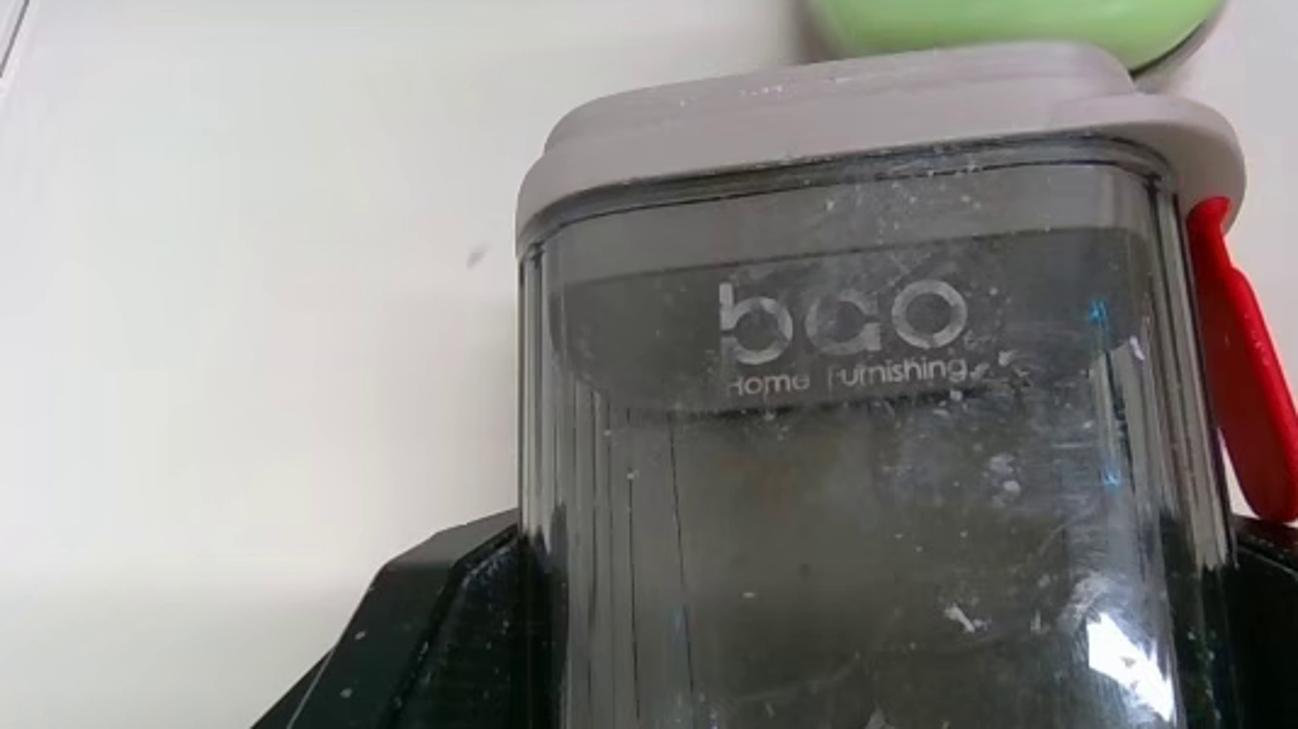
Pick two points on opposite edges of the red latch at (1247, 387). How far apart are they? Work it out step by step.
True span ≈ 3.1 cm
Endpoints: (1191, 213), (1291, 521)
Span in pixels = √((1291 − 1191)² + (521 − 213)²) = 324 px
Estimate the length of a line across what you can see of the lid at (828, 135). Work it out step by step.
True span ≈ 6.4 cm
Endpoints: (548, 142), (1231, 126)
Span in pixels = √((1231 − 548)² + (142 − 126)²) = 683 px
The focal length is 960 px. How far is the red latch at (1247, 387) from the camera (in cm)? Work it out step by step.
Distance from the camera = focal length × true span ÷ span in pixels = 960 × 3.1 ÷ 324 = 9.2 cm
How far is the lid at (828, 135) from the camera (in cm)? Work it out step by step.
Distance from the camera = focal length × true span ÷ span in pixels = 960 × 6.4 ÷ 683 = 9.0 cm
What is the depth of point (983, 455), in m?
0.08
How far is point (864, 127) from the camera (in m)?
0.09
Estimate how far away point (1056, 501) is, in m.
0.08
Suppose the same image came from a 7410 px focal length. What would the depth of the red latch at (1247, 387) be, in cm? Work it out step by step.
Distance from the camera = focal length × true span ÷ span in pixels = 7410 × 3.1 ÷ 324 = 70.9 cm
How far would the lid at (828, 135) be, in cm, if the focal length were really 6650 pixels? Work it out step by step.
Distance from the camera = focal length × true span ÷ span in pixels = 6650 × 6.4 ÷ 683 = 62.3 cm
